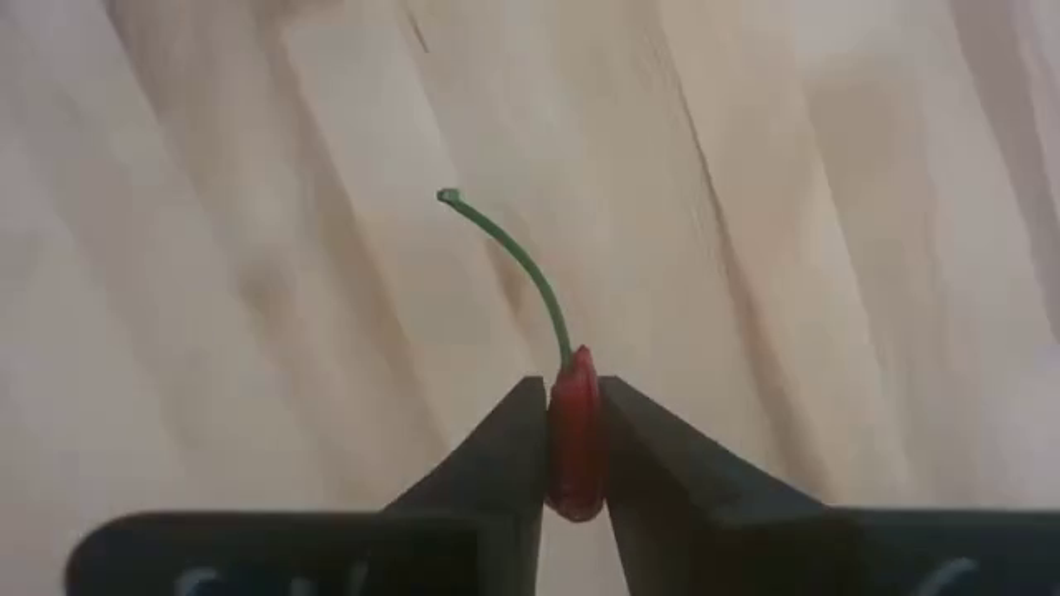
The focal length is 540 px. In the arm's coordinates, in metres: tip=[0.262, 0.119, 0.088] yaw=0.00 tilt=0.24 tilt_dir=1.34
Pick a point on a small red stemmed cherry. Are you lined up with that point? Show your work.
Small red stemmed cherry: pixel (573, 451)
Spot straight below the gripper: (577, 392)
Offset right in the image ~ -0.003 m
Offset up in the image ~ -0.006 m
Image right, in the arm's axes = (cos(yaw), sin(yaw)) = (cos(0.00), sin(0.00)) = (1.000, 0.000)
Image up, in the arm's axes = (-sin(yaw), cos(yaw)) = (0.000, 1.000)
Move = offset right * image right + offset up * image up = -0.003 * (1.000, 0.000) + (-0.006) * (0.000, 1.000) = (-0.003, -0.006) m
Goal = tip + move = (0.262, 0.119) + (-0.003, -0.006) = (0.259, 0.113) m
Length of the move = sqrt((-0.003)**2 + (-0.006)**2) = 0.007 m
Lined up (within 0.02 m)? 0.007 < 0.02, so yes
